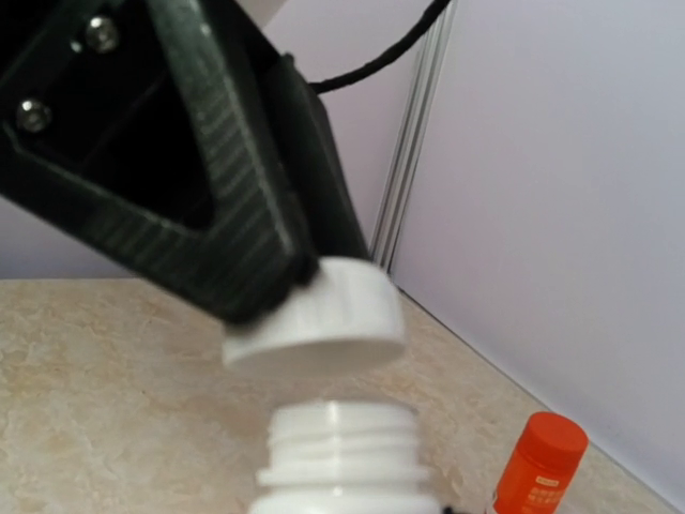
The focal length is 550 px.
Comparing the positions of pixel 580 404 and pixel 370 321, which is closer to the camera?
pixel 370 321

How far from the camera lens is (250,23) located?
0.13 meters

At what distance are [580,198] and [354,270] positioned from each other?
2.127ft

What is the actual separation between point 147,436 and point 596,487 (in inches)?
17.45

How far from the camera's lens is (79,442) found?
0.42 m

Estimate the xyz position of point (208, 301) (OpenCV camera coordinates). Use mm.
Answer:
(-18, 6, 77)

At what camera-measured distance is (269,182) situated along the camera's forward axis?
7.8 centimetres

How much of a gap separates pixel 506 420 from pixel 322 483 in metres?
0.58

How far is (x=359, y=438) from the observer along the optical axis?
0.256ft

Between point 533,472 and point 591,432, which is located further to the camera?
point 591,432

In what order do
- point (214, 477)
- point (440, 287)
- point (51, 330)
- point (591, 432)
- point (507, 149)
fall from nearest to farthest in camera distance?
point (214, 477)
point (51, 330)
point (591, 432)
point (507, 149)
point (440, 287)

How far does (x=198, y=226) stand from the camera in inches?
5.29

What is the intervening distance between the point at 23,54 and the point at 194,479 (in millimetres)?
395

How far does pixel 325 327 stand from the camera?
7.5 cm

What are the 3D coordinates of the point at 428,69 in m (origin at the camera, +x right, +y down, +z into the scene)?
(0.152, -0.313, 0.874)

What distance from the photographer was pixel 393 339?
80 millimetres

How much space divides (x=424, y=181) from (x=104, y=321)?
0.56 m

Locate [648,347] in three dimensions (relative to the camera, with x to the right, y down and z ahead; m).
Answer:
(0.353, 0.102, 0.566)

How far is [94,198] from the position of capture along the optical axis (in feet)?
0.29

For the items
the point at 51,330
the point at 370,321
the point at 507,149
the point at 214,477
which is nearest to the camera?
the point at 370,321

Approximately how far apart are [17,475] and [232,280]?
0.41 m

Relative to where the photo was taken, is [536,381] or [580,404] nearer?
[580,404]

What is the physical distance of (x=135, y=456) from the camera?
1.392 feet
